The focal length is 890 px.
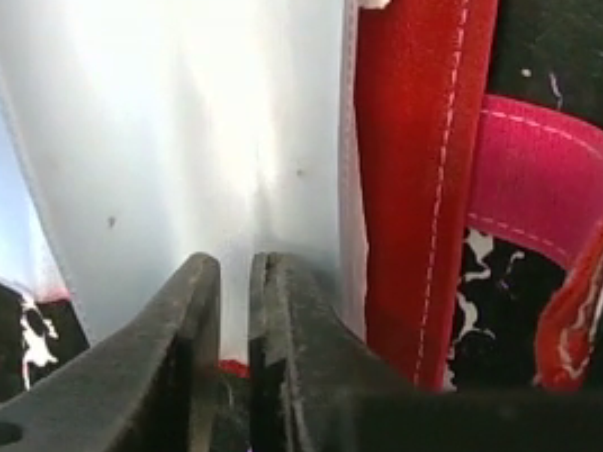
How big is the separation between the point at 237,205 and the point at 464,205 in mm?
39

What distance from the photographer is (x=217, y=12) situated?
13.6 cm

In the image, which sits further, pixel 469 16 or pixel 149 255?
pixel 149 255

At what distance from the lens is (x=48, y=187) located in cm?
16.0

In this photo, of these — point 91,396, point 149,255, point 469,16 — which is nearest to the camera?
point 91,396

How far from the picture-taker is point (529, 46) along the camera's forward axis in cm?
12.5

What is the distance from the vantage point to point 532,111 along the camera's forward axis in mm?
127

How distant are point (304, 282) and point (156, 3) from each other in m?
0.05

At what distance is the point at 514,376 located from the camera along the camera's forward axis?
146mm

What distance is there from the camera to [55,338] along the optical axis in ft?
0.66

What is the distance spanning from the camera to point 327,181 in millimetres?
139

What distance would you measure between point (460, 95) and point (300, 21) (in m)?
0.03

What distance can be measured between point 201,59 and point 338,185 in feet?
0.10

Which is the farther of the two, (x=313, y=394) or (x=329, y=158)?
(x=329, y=158)

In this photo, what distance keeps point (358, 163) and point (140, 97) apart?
3.9cm

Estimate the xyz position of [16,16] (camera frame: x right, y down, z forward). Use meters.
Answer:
(-0.047, -0.035, 0.145)

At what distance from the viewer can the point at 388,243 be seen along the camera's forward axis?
144 millimetres

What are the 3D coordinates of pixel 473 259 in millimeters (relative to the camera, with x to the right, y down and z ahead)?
(27, 5, 142)

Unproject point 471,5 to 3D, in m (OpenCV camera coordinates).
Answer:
(0.023, -0.031, 0.121)

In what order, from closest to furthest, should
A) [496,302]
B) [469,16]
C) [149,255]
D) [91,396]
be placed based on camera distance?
1. [91,396]
2. [469,16]
3. [496,302]
4. [149,255]

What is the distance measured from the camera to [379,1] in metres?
0.13

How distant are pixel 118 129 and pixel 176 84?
0.61 inches

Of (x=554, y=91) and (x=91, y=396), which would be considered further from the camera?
(x=554, y=91)
